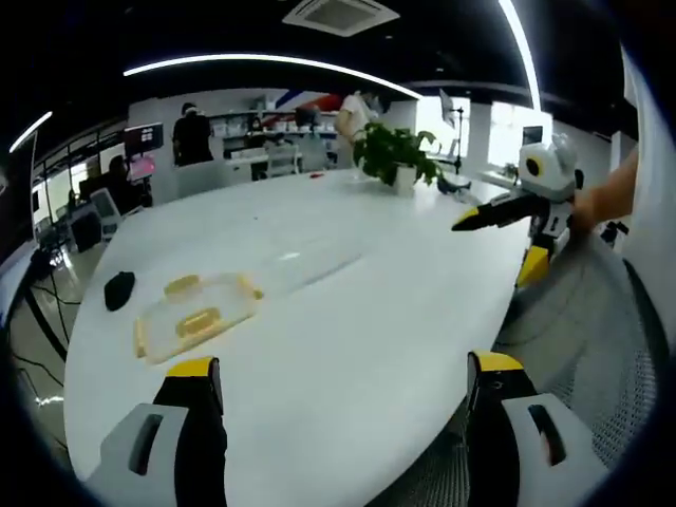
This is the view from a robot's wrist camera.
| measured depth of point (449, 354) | 21.5 centimetres |
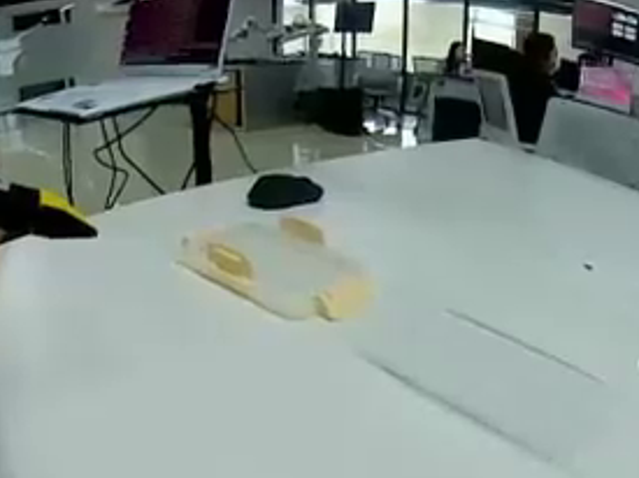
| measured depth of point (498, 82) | 201.1 centimetres |
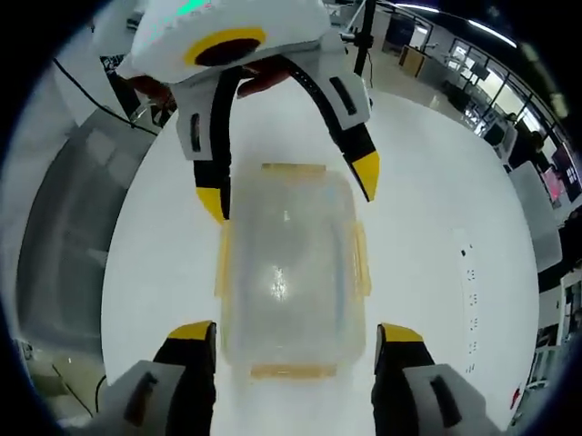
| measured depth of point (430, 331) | 18.2 centimetres |
